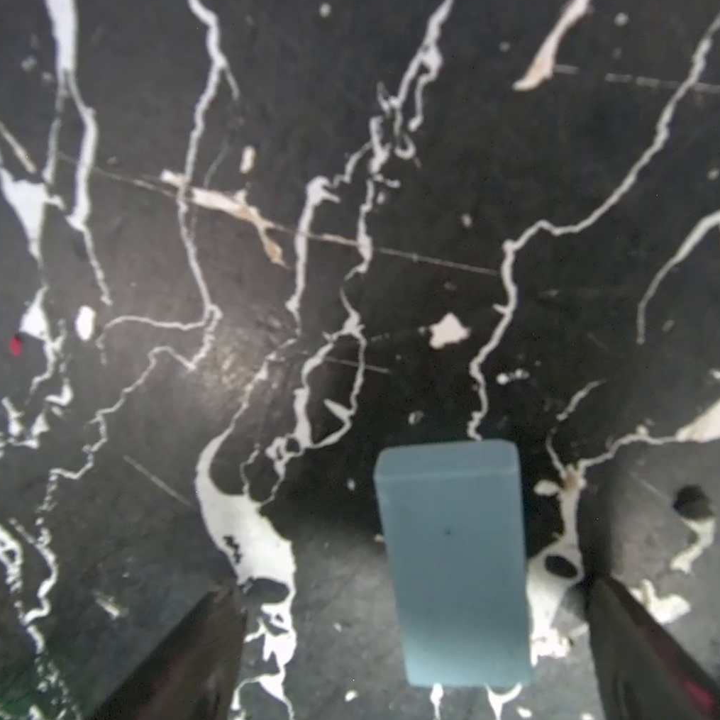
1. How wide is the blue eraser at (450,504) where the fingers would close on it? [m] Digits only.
0.024
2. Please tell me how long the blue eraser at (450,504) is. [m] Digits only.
0.045
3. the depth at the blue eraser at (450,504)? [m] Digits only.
0.080
